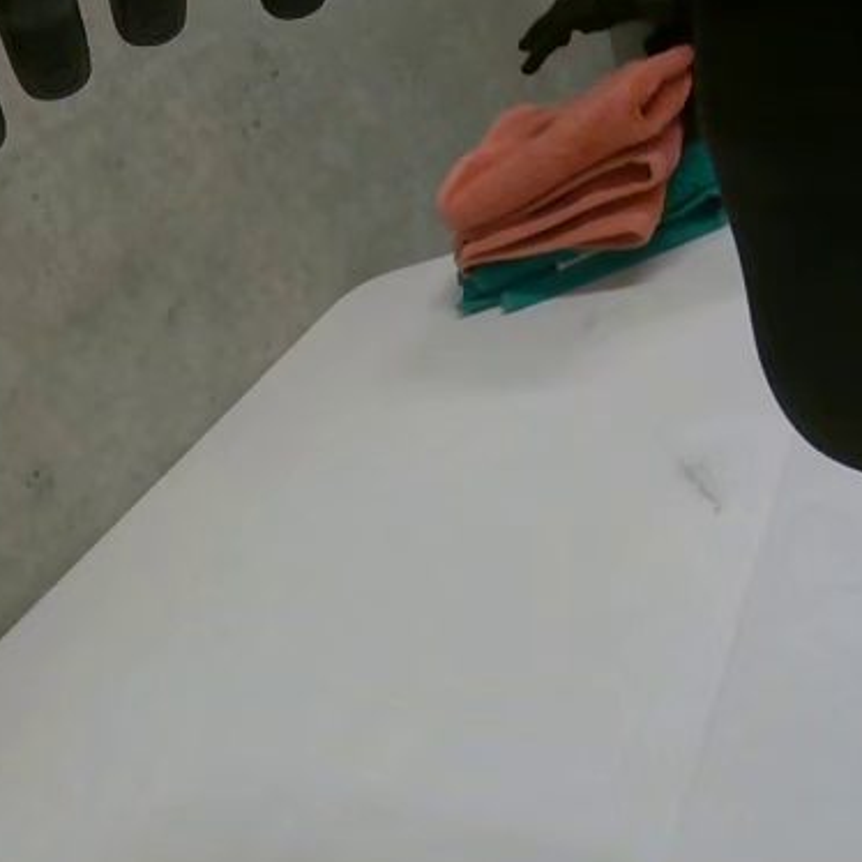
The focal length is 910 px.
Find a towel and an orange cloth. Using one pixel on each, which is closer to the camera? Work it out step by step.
Towel: pixel (512, 284), depth ≈ 73.8 cm
Orange cloth: pixel (558, 178), depth ≈ 64.5 cm
Comparison: 64.5 < 73.8
Closer to the camera: orange cloth
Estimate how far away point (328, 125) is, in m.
1.053
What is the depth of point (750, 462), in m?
0.405
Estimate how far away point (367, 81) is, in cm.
112.0
